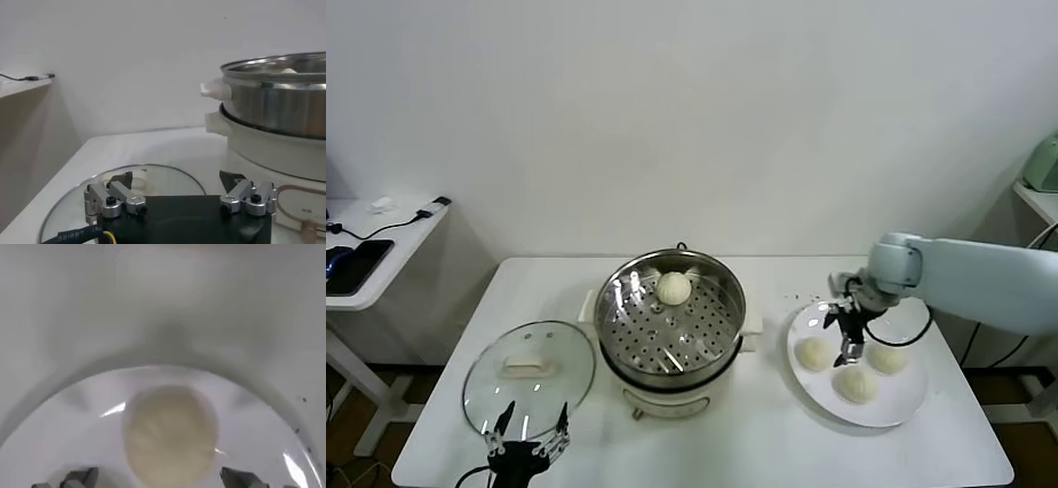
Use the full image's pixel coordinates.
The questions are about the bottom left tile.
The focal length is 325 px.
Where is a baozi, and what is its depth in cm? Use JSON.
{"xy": [170, 436], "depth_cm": 29.7}
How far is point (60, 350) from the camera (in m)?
0.30
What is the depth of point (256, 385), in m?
0.32
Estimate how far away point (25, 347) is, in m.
0.30
